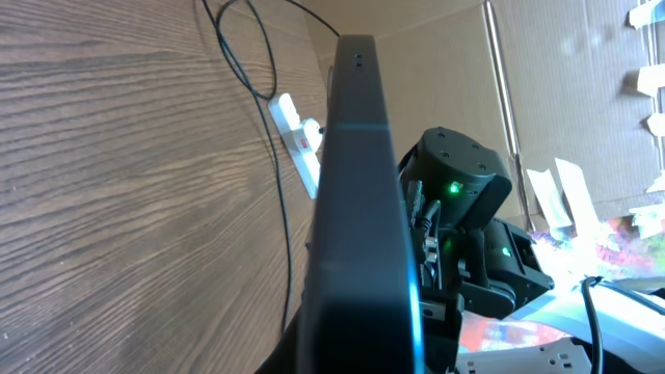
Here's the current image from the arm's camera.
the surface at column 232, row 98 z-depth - 47 cm
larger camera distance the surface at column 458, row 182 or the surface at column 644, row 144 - the surface at column 644, row 144
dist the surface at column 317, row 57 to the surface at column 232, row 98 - 52 cm
